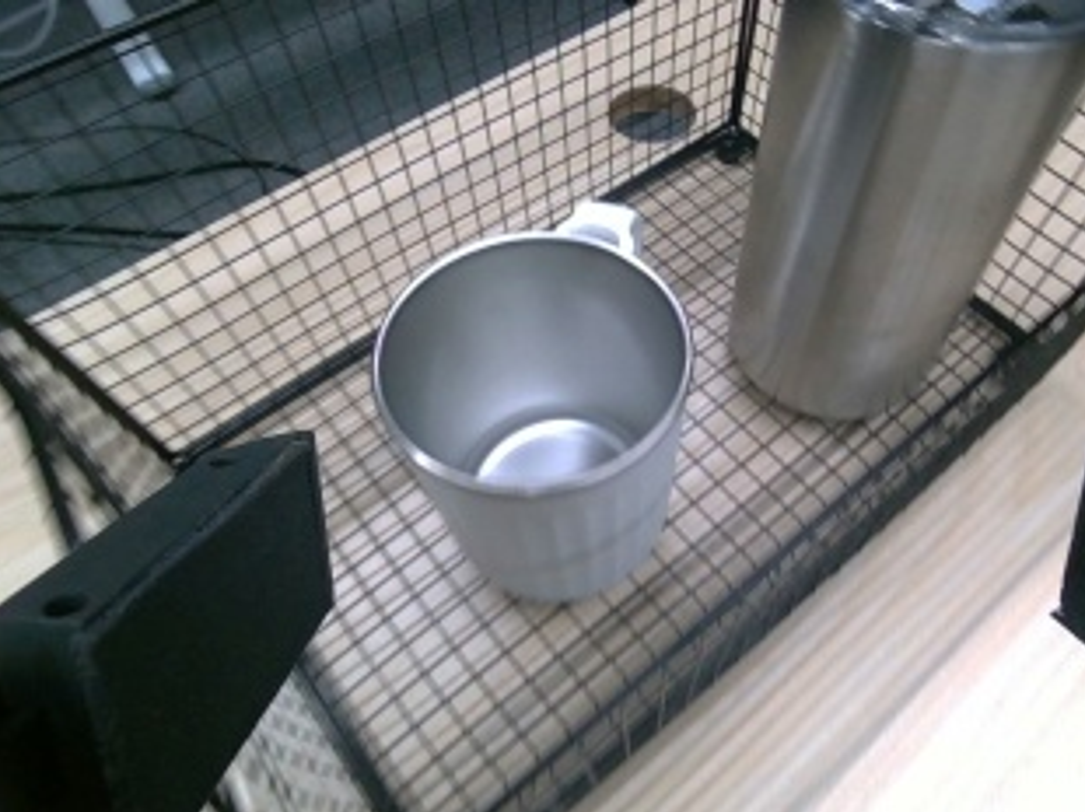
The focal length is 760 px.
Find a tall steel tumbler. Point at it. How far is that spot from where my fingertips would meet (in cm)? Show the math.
Where the fingertips would meet: pixel (691, 470), depth: about 11.4 cm
Tall steel tumbler: pixel (922, 89), depth: about 18.8 cm
Forward = object depth - fingertip depth = 18.8 - 11.4 = 7.4 cm
Right of the fingertips: about 6.4 cm
Down from the fingertips: about -9.0 cm
Total distance = sqrt(forward^2 + right^2 + down^2) = sqrt(7.4^2 + 6.4^2 + (-9.0)^2) = 13.3 cm
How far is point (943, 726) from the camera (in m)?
0.261
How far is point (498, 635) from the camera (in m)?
0.277
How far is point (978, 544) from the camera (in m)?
0.295
